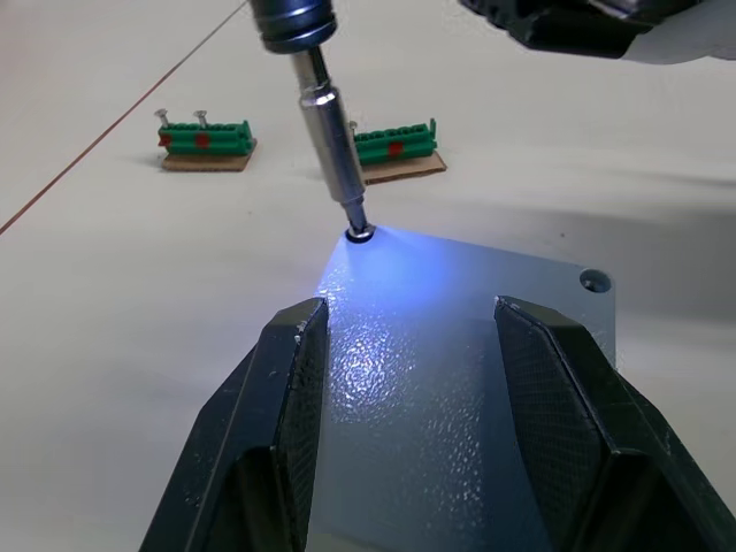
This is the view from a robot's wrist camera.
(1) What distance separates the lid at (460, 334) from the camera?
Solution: 10 centimeters.
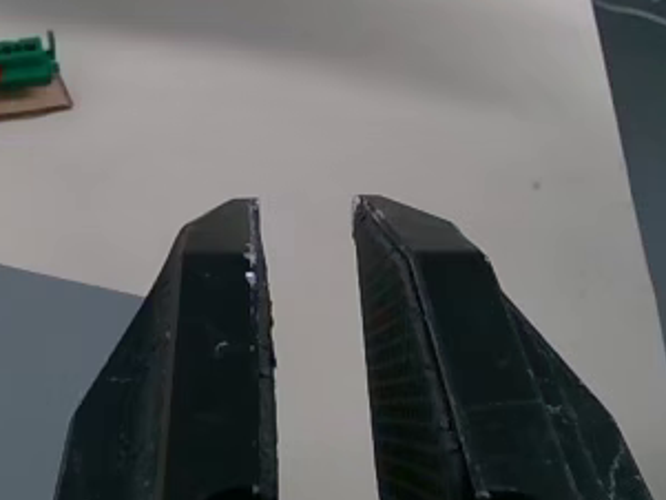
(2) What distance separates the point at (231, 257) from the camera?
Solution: 8 centimeters.
